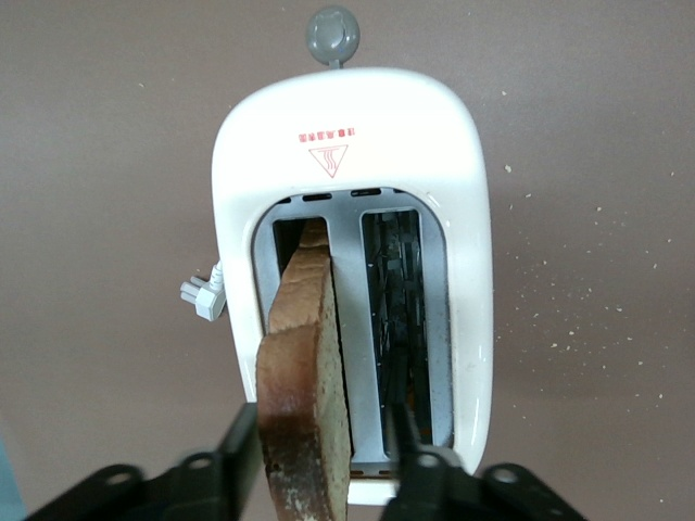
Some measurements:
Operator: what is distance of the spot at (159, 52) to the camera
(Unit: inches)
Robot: 13.1 in
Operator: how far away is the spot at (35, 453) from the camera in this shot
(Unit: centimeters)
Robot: 46.8 cm
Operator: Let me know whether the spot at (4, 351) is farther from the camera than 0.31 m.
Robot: yes
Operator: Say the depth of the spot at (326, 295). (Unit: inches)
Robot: 6.9 in
